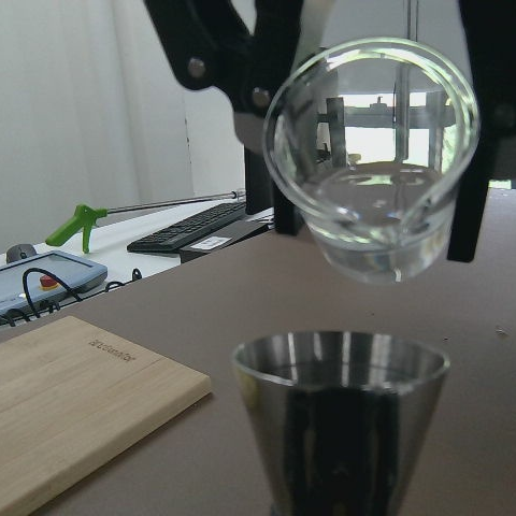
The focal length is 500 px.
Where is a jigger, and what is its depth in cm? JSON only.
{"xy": [342, 402], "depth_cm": 8.8}
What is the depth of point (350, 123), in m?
0.145
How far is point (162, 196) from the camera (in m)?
2.577
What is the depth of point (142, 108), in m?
2.462
